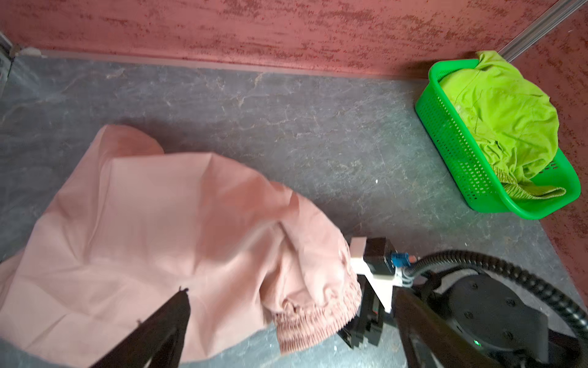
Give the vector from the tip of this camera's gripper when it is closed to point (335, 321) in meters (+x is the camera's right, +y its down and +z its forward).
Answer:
(0.048, 0.091, 0.132)

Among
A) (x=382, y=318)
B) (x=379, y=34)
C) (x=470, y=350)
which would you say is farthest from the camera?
(x=379, y=34)

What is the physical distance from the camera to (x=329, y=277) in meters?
0.221

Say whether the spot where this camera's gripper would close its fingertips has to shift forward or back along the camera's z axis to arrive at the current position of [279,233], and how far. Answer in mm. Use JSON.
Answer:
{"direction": "forward", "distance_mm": 127}

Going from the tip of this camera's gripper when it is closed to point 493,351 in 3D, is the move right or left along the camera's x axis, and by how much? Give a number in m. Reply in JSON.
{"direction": "right", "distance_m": 0.180}

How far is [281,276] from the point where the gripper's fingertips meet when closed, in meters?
0.137

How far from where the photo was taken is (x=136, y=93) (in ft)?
1.292

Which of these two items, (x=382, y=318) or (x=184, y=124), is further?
(x=184, y=124)

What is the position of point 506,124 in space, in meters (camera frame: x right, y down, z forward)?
(0.558, -0.141, 0.536)

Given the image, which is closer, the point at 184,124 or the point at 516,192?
the point at 184,124

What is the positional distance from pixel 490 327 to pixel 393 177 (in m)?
0.322

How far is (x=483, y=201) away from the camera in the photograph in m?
0.451

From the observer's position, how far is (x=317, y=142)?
455 millimetres

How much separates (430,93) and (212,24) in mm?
512

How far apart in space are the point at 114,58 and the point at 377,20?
0.557 m

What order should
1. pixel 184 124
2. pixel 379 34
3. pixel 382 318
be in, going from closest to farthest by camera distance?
pixel 382 318
pixel 184 124
pixel 379 34

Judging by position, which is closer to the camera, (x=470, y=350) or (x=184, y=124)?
(x=470, y=350)

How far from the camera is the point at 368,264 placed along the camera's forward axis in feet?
0.752

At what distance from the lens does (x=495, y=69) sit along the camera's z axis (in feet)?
1.735

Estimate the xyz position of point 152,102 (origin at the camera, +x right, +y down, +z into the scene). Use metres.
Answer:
(-0.266, -0.144, 0.396)

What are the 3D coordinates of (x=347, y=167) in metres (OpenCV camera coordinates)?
(0.121, -0.031, 0.451)

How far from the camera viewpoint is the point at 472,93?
541 mm

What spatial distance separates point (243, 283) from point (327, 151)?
12.20 inches

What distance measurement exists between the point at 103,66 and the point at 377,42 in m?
0.597

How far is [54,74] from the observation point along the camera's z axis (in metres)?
0.370

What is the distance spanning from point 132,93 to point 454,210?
721mm

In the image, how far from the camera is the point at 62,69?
1.234ft
